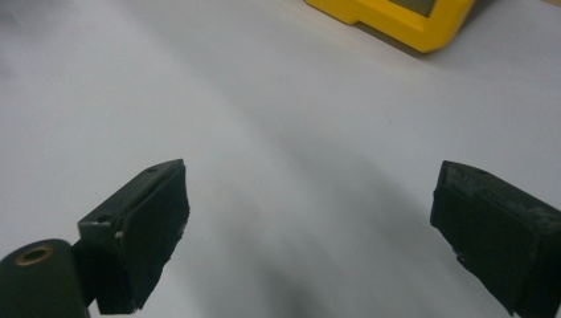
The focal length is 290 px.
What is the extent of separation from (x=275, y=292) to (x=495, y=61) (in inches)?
8.98

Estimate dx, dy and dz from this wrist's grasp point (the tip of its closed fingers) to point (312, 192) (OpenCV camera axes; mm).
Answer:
(9, 12, 47)

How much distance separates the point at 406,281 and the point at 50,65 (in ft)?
0.931

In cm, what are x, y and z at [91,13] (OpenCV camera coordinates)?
(-17.1, -13.1, 25.9)

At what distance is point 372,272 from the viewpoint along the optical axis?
0.136 meters

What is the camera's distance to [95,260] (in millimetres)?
61

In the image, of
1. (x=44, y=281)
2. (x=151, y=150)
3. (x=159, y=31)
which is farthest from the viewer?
(x=159, y=31)

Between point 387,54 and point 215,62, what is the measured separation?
133 mm

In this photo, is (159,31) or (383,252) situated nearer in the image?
(383,252)

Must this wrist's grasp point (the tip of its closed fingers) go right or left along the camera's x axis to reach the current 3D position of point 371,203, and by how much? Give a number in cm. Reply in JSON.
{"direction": "right", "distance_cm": 4.0}

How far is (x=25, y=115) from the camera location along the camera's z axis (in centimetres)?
19.4

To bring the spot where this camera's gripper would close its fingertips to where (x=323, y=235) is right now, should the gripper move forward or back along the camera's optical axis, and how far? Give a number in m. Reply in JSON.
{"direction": "forward", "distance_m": 0.034}

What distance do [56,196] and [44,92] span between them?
0.094 m

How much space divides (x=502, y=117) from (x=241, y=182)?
0.173 metres

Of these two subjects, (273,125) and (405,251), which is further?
(273,125)

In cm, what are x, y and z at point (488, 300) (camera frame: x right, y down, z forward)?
(9.5, 6.4, 12.9)

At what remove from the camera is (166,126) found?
187 mm

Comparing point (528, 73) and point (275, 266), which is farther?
point (528, 73)

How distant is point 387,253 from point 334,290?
3.2cm

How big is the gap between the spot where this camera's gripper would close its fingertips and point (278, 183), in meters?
0.052

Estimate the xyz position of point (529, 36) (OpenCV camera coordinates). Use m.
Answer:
(0.201, -0.098, 0.230)

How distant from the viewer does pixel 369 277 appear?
0.135 m

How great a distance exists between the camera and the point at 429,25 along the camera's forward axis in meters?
0.193

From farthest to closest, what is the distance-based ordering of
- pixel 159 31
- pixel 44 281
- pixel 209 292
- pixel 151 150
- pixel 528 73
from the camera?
pixel 159 31
pixel 528 73
pixel 151 150
pixel 209 292
pixel 44 281

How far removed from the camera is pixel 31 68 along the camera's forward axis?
8.67 inches

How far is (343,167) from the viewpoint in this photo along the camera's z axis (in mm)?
168

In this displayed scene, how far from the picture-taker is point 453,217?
81 millimetres
